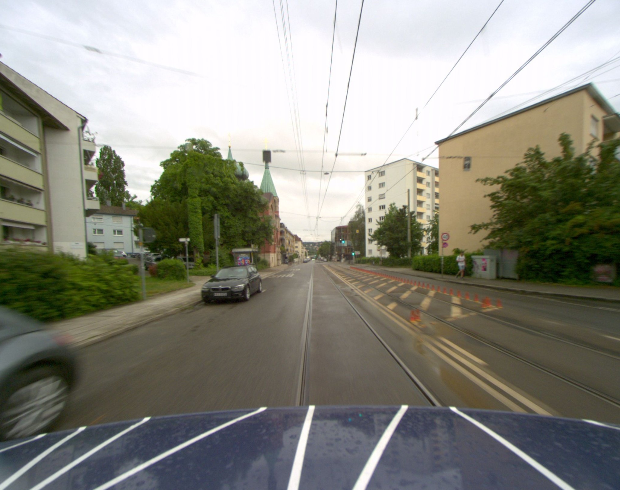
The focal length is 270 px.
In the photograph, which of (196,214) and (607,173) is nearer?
(607,173)

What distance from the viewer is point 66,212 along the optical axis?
24.5 metres

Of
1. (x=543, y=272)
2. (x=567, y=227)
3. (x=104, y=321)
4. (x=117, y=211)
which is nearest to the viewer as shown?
(x=104, y=321)

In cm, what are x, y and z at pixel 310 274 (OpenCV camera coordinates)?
(-4, 311, 2825)

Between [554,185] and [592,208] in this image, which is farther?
[554,185]

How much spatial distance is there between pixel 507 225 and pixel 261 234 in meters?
25.2

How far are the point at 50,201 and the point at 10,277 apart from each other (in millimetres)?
23598

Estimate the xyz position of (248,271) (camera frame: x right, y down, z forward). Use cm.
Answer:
(-282, 124, 1238)

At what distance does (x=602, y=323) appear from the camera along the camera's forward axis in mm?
6862

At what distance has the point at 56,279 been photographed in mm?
7482

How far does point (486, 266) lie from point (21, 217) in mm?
31664

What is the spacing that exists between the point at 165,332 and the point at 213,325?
1.19 metres

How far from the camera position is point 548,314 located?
25.6ft

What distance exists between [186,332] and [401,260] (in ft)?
119

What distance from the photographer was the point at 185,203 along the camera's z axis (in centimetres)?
2741

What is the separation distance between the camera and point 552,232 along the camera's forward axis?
564 inches

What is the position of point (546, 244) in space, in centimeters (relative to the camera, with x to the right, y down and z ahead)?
(1257, 4, 1460)

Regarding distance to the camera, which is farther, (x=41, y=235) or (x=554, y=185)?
(x=41, y=235)

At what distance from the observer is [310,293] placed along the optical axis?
1302 centimetres

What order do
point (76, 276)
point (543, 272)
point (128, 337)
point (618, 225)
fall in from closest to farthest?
point (128, 337), point (76, 276), point (618, 225), point (543, 272)

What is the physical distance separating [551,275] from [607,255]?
2.35 m

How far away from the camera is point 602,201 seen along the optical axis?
15.4m

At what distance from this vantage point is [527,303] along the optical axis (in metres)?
9.76
